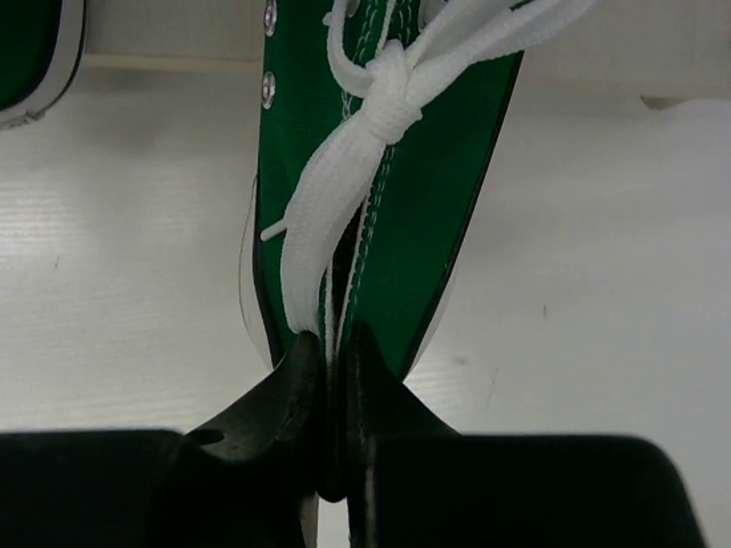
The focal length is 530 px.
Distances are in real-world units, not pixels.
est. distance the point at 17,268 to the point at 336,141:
20.6cm
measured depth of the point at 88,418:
25.7cm
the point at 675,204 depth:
31.0cm
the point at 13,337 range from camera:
24.8cm
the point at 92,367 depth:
25.6cm
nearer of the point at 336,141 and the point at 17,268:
The point at 336,141
